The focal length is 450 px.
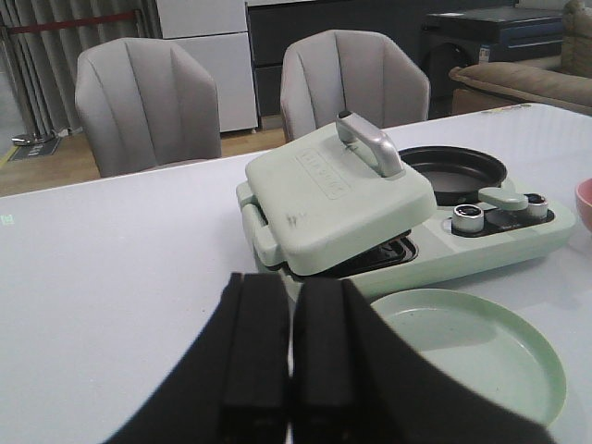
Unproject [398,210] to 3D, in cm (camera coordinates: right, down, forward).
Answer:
(9.7, 0.9, 43.5)

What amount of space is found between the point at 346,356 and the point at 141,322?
0.466 meters

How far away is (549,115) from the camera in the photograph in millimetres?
1047

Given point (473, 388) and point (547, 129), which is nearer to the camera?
point (473, 388)

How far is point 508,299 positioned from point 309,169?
26.3 centimetres

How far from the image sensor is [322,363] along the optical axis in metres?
0.083

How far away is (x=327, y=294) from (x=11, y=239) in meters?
0.736

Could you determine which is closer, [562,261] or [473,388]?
[473,388]

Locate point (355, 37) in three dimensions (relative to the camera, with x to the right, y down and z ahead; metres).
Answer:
(0.188, -0.524, 1.458)

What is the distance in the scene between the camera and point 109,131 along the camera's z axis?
1573mm

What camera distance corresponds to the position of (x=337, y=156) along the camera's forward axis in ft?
1.798

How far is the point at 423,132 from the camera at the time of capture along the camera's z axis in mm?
1002

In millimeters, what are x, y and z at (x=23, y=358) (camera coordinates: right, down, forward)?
(-277, 159, 464)

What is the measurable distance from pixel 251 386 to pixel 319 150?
20.27 inches

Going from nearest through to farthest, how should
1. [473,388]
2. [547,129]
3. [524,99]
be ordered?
[473,388]
[547,129]
[524,99]

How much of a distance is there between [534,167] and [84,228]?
29.56 inches

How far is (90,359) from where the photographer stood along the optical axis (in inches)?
17.97

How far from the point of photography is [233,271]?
57.8cm

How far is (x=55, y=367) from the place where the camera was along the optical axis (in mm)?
449

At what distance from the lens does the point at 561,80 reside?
155.1 cm

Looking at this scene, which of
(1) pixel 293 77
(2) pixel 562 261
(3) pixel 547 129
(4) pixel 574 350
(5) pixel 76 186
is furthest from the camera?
(1) pixel 293 77

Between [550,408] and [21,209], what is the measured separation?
2.654ft

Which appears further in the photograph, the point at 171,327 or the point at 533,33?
the point at 533,33
